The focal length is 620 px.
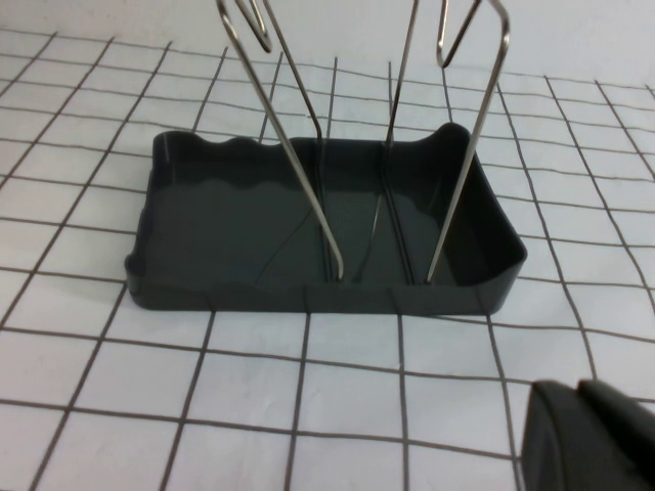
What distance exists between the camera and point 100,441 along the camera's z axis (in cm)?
27.1

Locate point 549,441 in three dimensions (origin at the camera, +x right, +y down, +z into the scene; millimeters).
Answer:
(36, 29, 101)

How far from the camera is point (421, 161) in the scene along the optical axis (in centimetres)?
42.5

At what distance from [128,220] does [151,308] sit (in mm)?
77

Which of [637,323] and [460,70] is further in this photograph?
[460,70]

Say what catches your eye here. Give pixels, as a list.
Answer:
- rack (317,235)

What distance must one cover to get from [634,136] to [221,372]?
40.5cm

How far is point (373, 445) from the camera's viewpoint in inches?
11.19

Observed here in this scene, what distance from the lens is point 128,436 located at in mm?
274

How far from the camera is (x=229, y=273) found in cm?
35.3

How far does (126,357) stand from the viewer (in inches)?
11.93

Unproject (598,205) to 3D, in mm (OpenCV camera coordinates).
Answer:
(193, -38, 443)

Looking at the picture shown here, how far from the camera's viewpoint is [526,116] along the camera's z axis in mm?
523

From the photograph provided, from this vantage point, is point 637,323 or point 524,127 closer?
point 637,323

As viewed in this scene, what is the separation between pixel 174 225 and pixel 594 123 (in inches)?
14.27

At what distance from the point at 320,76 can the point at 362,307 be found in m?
0.272

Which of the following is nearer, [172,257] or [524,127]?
[172,257]

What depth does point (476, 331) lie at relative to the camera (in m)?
0.341
